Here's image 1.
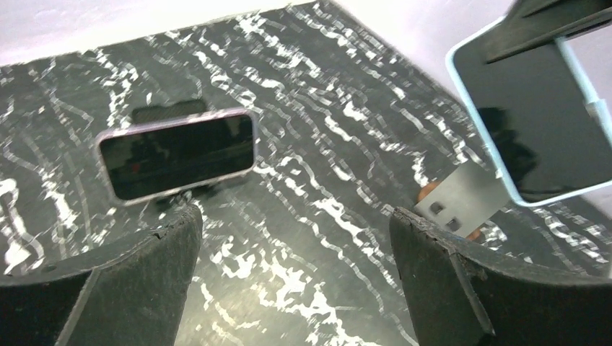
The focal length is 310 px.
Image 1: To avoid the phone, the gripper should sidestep right.
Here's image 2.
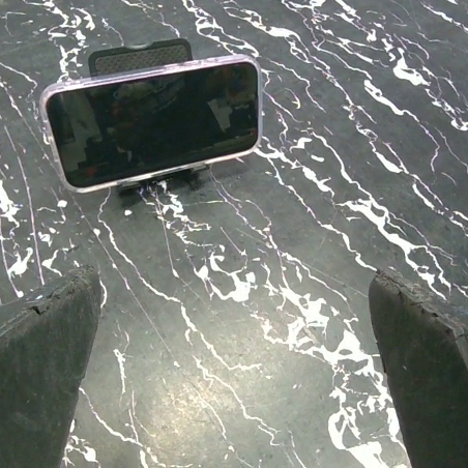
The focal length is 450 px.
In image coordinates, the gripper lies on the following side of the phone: right.
